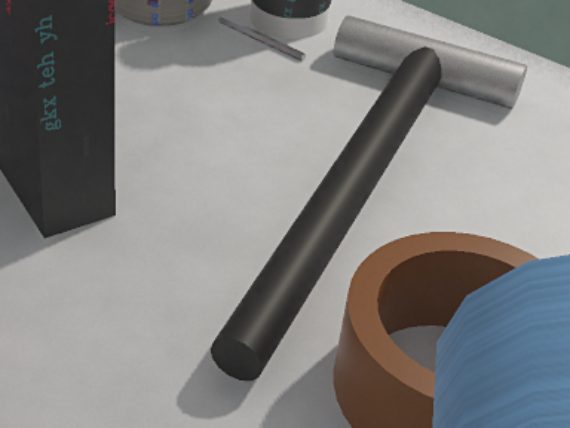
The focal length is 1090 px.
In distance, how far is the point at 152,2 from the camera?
68.3 centimetres

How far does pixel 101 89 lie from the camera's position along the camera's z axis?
0.503m

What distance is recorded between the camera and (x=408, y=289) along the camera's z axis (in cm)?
50.3

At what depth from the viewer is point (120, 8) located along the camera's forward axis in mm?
694

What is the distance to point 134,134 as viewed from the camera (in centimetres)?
61.3

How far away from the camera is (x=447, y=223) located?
22.89 inches

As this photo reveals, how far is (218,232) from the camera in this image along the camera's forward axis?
55.9 cm

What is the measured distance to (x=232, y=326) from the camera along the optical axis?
1.572ft
